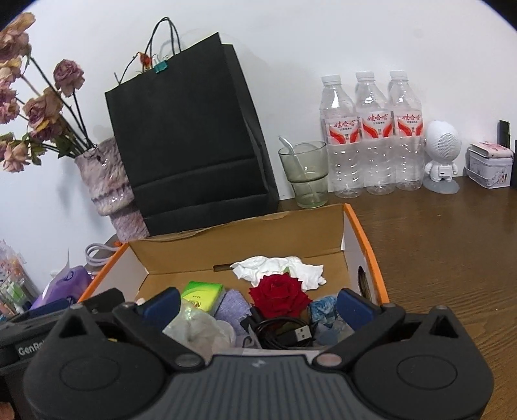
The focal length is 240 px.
The actual distance between the red rose at pixel column 279, row 295 and the cardboard box at pixel column 329, row 236 is close to 11 centimetres.
The true width of the red rose is 5 centimetres.
The z-distance from the camera to the cardboard box is 30 centimetres.
The depth of the red rose is 22 centimetres.
